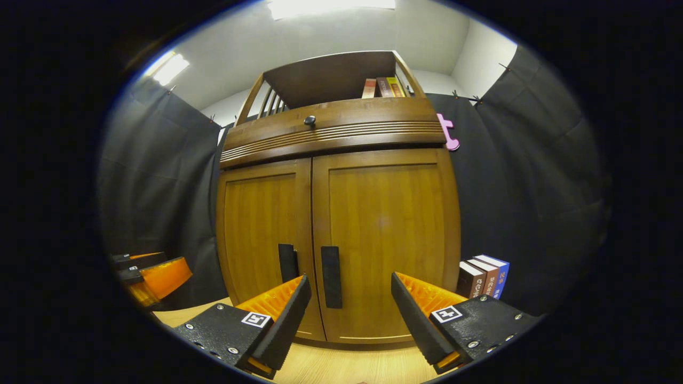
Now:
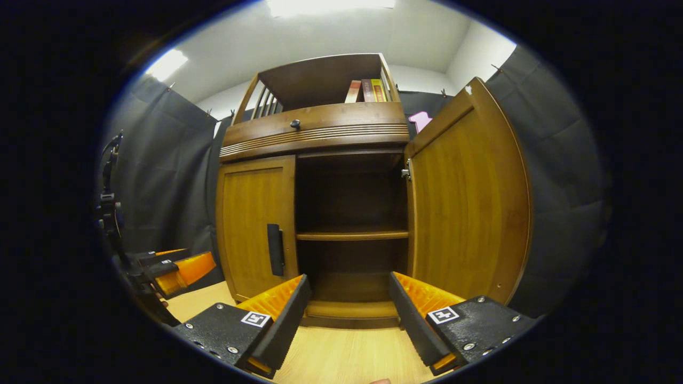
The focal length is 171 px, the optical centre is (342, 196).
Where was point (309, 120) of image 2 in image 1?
[326, 117]
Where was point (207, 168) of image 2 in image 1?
[211, 177]
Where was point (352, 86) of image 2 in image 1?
[367, 85]
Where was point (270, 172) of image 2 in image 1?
[280, 179]
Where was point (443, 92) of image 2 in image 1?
[454, 93]
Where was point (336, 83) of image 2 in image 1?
[348, 83]
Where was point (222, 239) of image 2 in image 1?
[224, 252]
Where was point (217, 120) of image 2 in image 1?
[221, 127]
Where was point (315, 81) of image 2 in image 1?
[324, 81]
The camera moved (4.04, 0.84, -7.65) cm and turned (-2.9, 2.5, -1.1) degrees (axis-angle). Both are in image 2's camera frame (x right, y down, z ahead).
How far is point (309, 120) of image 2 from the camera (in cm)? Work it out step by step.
Match in image 1: (326, 117)
Lens distortion: too large to triangulate
Estimated depth ≈ 43.8 cm
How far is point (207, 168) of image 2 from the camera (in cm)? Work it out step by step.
Match in image 1: (211, 177)
Lens distortion: too large to triangulate
Estimated depth ≈ 107.6 cm
